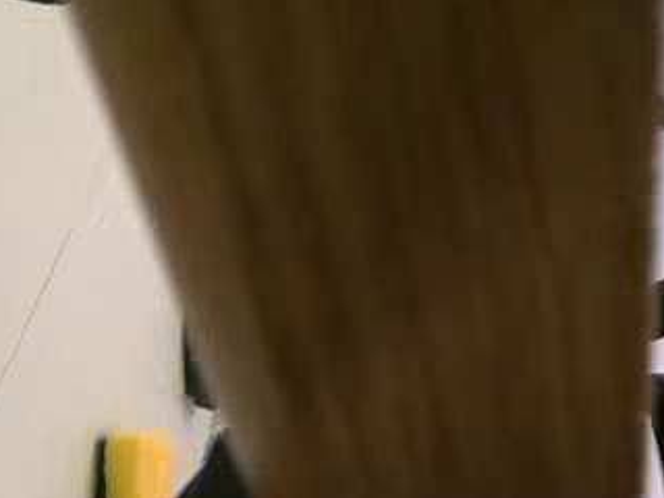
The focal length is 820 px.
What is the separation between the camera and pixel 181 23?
0.050 metres

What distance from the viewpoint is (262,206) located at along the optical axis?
0.055 metres

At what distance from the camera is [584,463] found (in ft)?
0.189

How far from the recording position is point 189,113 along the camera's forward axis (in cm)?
5.2

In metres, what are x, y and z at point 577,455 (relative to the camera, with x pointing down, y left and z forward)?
(0.015, -0.018, 0.057)

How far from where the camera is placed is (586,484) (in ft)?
0.191

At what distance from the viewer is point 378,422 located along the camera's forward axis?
0.185 feet

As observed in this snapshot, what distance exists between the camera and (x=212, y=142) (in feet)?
0.174

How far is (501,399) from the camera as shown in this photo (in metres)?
0.056

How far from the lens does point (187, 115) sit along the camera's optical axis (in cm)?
5.2

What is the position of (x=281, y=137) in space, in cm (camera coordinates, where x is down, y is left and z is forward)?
(-0.7, 0.3, 5.3)

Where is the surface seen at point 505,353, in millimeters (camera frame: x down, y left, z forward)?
(7, -12, 56)
